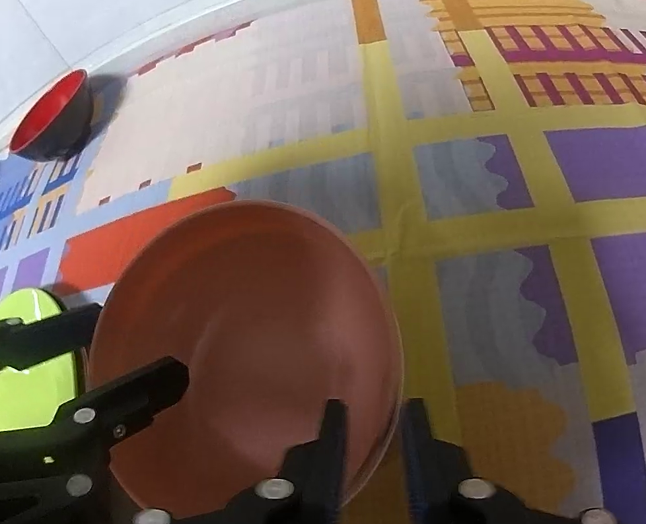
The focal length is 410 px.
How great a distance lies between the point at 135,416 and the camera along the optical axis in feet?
0.365

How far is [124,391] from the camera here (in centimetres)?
11.3

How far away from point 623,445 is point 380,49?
0.325m

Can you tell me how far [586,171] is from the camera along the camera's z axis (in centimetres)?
20.2

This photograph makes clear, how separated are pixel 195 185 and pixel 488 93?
0.714 feet

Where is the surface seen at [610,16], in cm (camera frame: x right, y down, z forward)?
(26.6, -25.3, 27.0)

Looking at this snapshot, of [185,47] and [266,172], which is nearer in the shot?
[266,172]

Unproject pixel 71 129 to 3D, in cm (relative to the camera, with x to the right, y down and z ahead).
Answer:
(-26.4, -14.2, 35.1)

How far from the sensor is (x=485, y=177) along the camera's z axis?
21.8 cm

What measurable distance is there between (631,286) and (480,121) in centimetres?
14.0

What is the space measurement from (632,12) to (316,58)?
1.083 ft

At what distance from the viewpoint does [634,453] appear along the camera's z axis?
127mm

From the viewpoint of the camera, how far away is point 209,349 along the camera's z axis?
17.6 cm

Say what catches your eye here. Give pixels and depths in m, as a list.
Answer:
- large terracotta bowl (249,348): 0.174 m
- lime green plate (28,396): 0.239 m
- small red-and-black bowl (54,118): 0.320 m

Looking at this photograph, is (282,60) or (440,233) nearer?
(440,233)

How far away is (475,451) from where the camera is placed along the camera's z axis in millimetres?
153

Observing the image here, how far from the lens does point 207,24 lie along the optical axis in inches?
14.89

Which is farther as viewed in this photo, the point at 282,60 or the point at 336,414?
the point at 282,60
